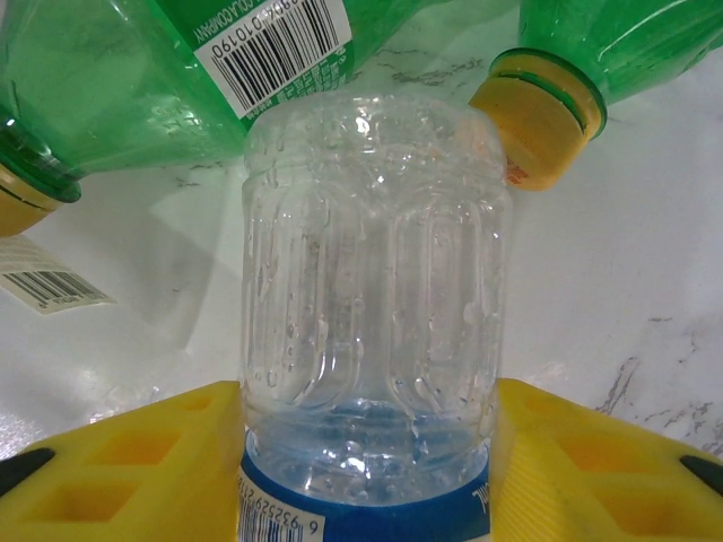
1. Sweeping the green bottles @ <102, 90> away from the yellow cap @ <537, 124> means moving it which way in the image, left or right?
left
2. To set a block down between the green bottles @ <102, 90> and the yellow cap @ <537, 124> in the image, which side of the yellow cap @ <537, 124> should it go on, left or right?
left
